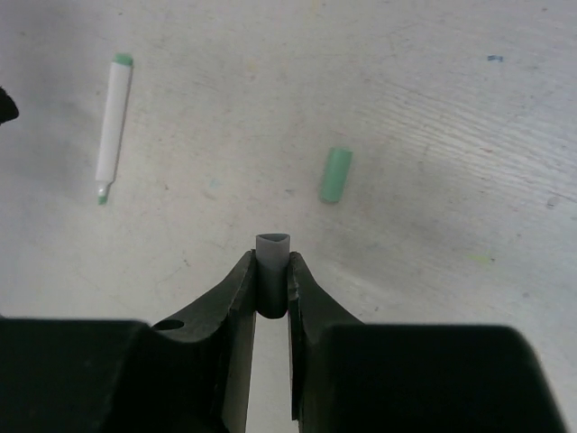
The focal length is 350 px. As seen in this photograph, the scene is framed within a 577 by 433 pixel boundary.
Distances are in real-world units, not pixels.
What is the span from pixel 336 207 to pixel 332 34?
10.0 cm

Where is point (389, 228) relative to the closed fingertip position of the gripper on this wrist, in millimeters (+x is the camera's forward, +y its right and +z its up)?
(55, 65, 13)

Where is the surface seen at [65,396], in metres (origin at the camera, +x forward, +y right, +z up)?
(0.030, -0.019, -0.015)

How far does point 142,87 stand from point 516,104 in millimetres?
237

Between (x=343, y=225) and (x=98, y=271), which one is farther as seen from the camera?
(x=98, y=271)

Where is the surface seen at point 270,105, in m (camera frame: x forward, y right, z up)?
(0.221, -0.011, 0.073)

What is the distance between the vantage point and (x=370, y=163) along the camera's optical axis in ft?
0.668

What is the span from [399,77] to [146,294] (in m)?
0.237

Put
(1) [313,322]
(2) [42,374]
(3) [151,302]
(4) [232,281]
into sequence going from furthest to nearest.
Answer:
(3) [151,302] → (4) [232,281] → (1) [313,322] → (2) [42,374]

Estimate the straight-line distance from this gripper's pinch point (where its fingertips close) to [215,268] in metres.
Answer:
0.113

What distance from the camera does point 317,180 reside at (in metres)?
0.216

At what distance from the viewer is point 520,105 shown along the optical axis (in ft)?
0.570

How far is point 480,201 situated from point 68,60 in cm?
31.3

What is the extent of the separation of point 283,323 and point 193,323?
0.168 meters

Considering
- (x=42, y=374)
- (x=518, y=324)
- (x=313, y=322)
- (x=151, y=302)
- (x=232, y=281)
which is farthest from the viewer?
(x=151, y=302)

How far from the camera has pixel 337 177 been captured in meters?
0.204

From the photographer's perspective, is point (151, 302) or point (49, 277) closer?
point (151, 302)

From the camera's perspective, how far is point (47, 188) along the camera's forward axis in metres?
0.304

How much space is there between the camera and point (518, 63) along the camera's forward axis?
0.563 ft

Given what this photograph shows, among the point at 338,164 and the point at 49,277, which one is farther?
the point at 49,277

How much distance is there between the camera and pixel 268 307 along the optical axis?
13.6 cm

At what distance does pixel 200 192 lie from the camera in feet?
0.813

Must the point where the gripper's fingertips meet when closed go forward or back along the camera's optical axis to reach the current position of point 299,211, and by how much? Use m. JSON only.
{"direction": "forward", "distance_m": 0.074}

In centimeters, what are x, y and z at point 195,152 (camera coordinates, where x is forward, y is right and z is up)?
(24.5, -6.5, 4.8)

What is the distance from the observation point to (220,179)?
241 mm

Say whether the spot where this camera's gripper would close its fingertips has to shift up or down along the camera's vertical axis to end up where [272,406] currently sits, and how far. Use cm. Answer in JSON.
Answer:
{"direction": "down", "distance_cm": 11.4}

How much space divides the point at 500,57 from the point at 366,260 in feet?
0.414
